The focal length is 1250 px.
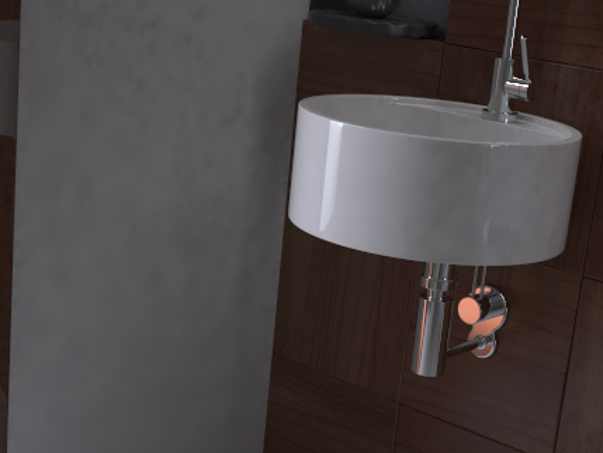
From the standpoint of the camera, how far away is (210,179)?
2171 mm

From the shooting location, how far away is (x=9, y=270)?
1.89 meters

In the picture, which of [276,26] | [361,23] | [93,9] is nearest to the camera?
[93,9]

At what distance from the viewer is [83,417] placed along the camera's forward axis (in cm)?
207

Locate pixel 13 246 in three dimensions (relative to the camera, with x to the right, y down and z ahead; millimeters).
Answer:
(-433, 31, 1889)

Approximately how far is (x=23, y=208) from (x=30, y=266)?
93 mm

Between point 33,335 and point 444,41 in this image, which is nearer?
point 33,335

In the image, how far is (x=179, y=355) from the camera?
2.21m

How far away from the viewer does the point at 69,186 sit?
6.38 ft

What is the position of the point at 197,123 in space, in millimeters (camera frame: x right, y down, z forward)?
(-175, -173, 2119)

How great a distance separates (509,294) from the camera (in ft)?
6.63

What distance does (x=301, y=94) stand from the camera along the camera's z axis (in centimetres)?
228

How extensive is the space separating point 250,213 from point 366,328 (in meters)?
0.30

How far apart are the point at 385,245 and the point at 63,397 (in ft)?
2.18

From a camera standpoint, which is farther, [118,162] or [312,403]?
[312,403]

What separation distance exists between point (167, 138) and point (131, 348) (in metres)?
0.36

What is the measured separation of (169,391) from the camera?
221 cm

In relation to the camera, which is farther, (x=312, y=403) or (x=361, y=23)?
(x=312, y=403)

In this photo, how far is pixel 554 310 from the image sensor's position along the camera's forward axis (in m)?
1.97

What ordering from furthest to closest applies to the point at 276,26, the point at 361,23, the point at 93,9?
the point at 276,26, the point at 361,23, the point at 93,9

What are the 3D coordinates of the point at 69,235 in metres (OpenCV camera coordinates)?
(-0.36, 0.01, 1.97)

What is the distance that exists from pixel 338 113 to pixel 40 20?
0.47 meters

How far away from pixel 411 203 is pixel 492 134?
1.07ft
